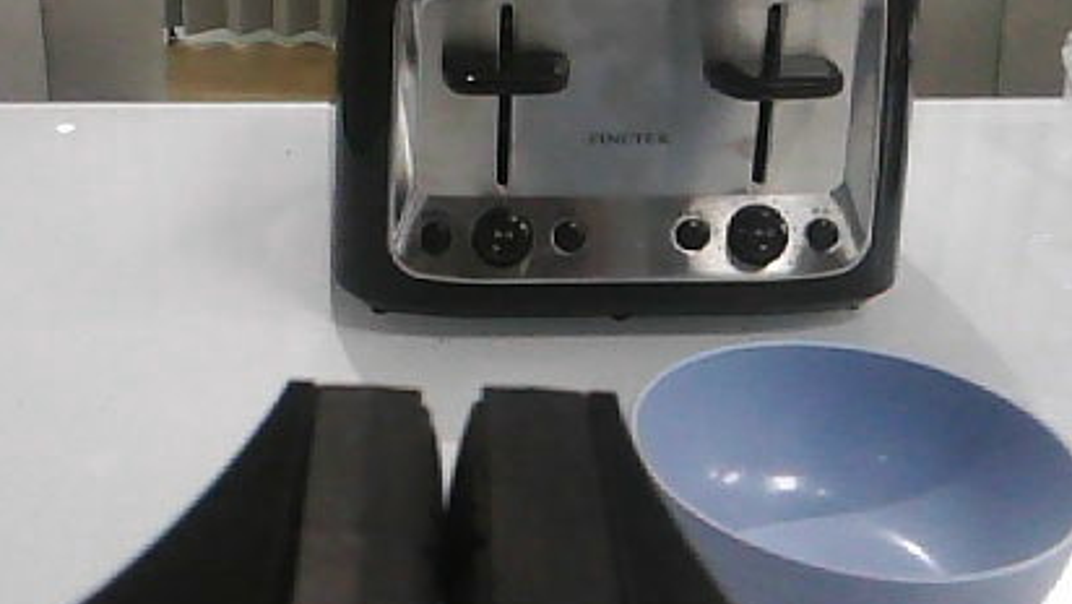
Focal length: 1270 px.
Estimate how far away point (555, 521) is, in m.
0.09
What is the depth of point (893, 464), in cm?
44.1
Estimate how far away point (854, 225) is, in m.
0.58
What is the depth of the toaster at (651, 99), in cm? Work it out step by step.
True size ≈ 24.9 cm
Opposite edges: (340, 94), (907, 104)
Size in pixels = √((907 − 340)² + (104 − 94)²) = 567 px
Distance = focal length × true size ÷ size in pixels = 1270 × 24.9 ÷ 567 = 55.8 cm
